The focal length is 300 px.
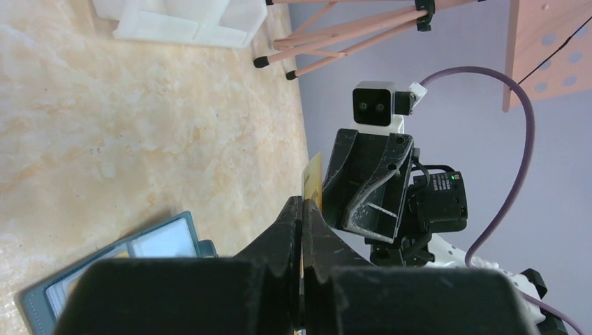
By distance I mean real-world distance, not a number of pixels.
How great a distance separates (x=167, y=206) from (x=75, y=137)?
4.72 inches

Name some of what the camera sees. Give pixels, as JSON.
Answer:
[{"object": "card", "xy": [313, 178]}]

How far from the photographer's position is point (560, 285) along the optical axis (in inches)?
28.38

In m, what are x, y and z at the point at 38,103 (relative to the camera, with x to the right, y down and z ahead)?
(-0.204, -0.050, 0.232)

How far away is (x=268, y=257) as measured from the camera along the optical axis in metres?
0.08

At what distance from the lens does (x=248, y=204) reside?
0.50 m

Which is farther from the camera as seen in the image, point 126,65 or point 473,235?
point 473,235

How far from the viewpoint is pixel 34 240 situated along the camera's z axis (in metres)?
0.22

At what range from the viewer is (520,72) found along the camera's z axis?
0.51 metres

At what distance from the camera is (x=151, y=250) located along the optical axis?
29.9 centimetres

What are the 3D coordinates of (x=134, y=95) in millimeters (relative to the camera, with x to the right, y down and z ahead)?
(-175, -76, 315)

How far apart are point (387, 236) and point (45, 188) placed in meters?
0.28

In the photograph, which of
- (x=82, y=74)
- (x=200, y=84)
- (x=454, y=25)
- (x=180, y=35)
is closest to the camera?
(x=82, y=74)

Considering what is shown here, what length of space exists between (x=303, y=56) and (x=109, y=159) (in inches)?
24.82

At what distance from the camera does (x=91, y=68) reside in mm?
274

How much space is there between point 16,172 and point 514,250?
926 millimetres

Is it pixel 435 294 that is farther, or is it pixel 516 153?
pixel 516 153

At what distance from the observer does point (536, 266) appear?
73.1cm
